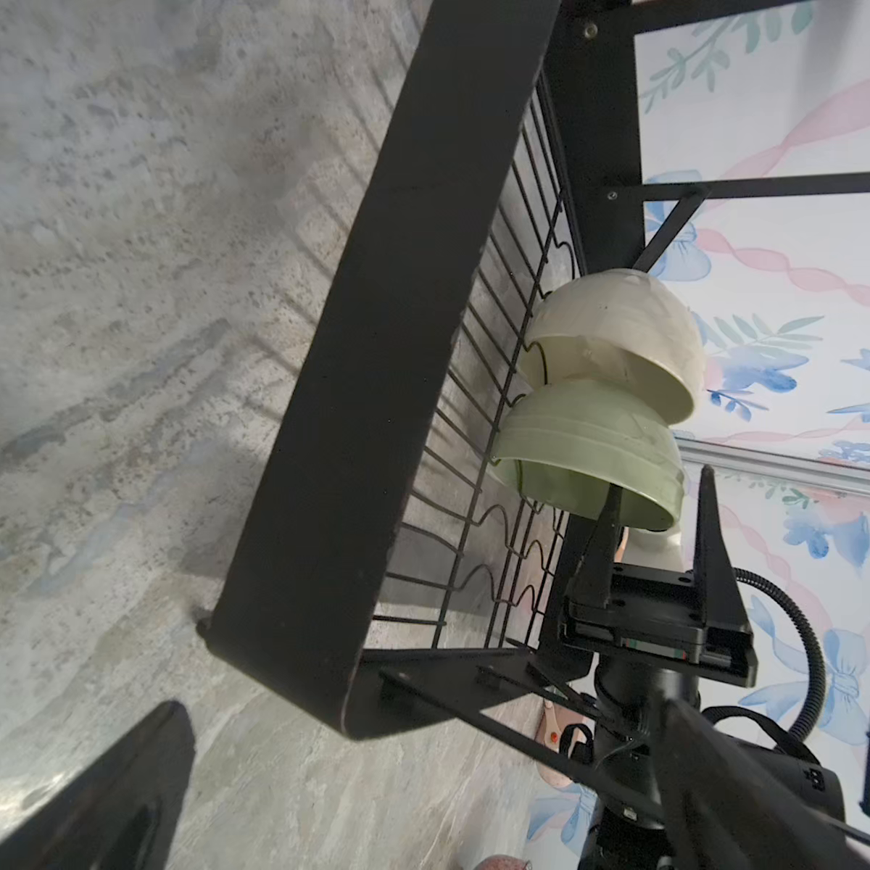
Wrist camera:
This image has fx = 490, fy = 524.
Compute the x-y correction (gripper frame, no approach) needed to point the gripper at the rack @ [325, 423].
To line the gripper up with the rack @ [325, 423] in its own frame, it should move 0.027 m left and 0.033 m up.
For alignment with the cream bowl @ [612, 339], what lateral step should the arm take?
That's 0.100 m right.
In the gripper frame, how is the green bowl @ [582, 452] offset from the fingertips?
Go 0.078 m right, 0.025 m down and 0.152 m forward.
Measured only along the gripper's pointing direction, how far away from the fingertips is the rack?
Something like 0.059 m.
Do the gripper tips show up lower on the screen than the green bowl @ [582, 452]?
Yes.
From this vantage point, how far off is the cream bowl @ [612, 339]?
About 0.258 m from the camera.
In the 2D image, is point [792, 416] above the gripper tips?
Yes.
